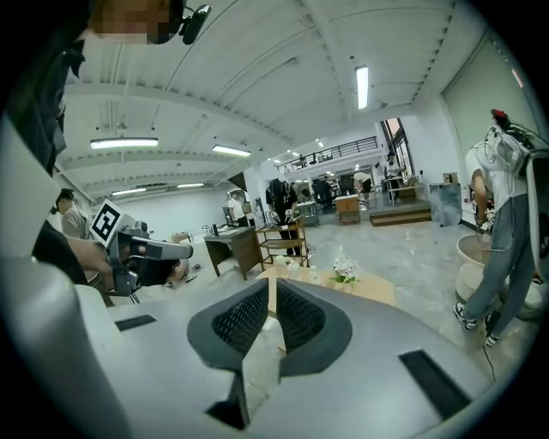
> Compute the depth of the table at pixel (383, 291) in camera coordinates. Use feet. Digits only.
1.8
> What distance is pixel (368, 221) from the camera at (feet)? Digits only.
9.7
> Guess how far pixel (206, 269) is from the lens. Use feet. Digits only.
7.9
> I need to know which of pixel (336, 123) and pixel (176, 117) is farther from the camera.
pixel (336, 123)
> please estimate depth for pixel (192, 284)
Use feet. Digits only.
6.2
> What's the depth of pixel (222, 261) in this frame (feet)? Digits only.
7.1
> Pixel (162, 279) — depth (feet)? Digits only.
0.6
> Between pixel (162, 279) and the table at pixel (383, 291), how far is it (feet)? Digits only.
3.1
